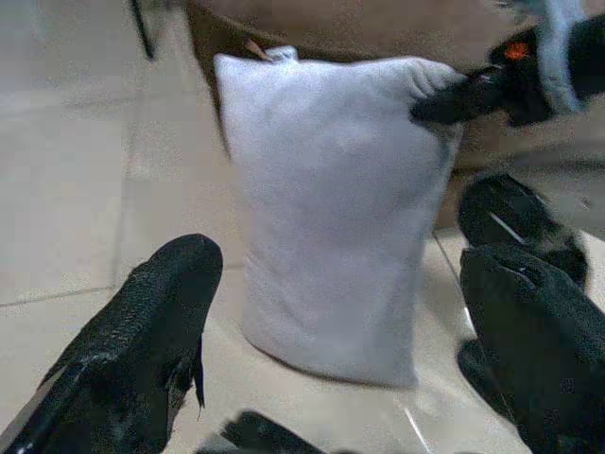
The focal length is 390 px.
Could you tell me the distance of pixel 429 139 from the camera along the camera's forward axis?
0.34 m

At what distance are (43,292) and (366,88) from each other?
618mm

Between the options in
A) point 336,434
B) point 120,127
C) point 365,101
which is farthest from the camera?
point 120,127

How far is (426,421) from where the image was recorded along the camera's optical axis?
0.53 meters

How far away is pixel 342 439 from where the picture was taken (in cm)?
50.8

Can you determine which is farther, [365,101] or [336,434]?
[336,434]

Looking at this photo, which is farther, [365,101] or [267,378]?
[267,378]

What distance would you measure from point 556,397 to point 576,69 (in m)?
0.24

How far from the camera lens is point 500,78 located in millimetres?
270

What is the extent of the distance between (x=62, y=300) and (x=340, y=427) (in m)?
0.48

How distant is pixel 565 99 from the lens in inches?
9.72

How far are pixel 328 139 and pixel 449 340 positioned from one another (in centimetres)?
40.3

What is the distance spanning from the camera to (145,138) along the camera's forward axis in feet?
2.78

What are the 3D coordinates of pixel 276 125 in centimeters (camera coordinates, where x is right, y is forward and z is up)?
(-3.0, 36.8, 9.6)

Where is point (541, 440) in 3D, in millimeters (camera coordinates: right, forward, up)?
(43, 71, -40)

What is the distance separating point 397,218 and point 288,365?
0.30 m

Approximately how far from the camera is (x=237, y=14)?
432 millimetres

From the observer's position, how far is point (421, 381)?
1.831 ft

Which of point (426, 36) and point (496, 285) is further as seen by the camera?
point (426, 36)

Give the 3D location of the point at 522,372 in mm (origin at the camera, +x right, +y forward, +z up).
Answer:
(42, 76, -29)

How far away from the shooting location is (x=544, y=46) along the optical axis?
241 millimetres

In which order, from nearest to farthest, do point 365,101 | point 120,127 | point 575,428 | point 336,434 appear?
point 575,428
point 365,101
point 336,434
point 120,127

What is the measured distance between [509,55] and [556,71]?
37 millimetres
